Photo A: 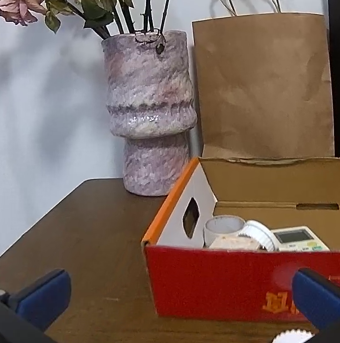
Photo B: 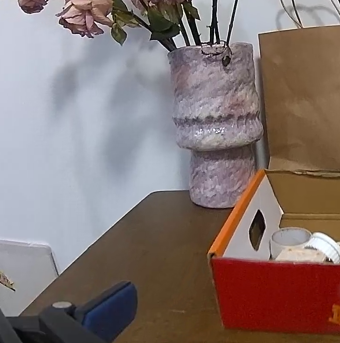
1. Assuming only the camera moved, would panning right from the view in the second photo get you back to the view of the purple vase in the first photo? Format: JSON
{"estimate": "yes"}
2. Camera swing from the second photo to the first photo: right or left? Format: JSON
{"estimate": "right"}
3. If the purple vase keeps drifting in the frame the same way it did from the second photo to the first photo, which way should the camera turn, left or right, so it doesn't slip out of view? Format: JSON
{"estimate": "left"}
